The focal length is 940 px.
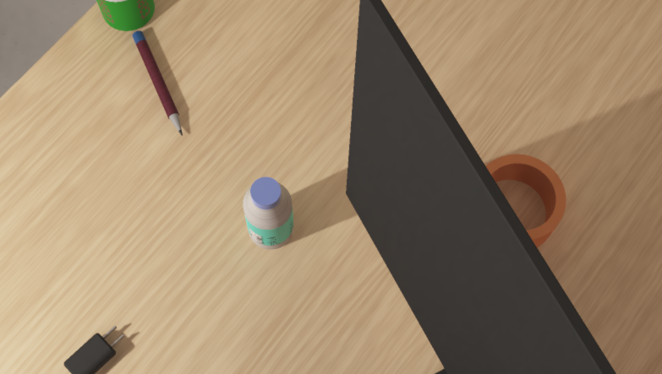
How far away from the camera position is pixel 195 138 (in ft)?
3.499

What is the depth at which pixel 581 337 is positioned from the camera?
1.712 feet

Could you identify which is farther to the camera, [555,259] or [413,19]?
[413,19]

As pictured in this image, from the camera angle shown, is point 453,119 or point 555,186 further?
point 555,186

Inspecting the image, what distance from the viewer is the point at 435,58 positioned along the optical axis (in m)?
1.107

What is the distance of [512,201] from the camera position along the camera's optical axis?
1.043m

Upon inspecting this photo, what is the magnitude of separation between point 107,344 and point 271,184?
239 mm

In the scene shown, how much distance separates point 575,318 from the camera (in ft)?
1.725

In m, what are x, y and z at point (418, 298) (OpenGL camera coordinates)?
(0.079, -0.102, -0.856)

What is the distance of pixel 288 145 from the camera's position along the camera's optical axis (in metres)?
1.064

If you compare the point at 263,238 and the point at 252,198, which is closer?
the point at 252,198

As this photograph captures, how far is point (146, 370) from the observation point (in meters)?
0.971

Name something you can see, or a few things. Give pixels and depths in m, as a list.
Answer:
- bottle (269, 214): 0.935 m
- marker (157, 79): 1.078 m
- charger (91, 356): 0.955 m

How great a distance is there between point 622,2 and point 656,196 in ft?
0.826

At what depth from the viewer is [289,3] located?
113.2 centimetres

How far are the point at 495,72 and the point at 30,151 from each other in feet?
1.777

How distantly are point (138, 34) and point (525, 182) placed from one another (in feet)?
1.572

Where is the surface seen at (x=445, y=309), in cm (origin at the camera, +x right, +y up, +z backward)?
(9.5, -10.2, -77.9)
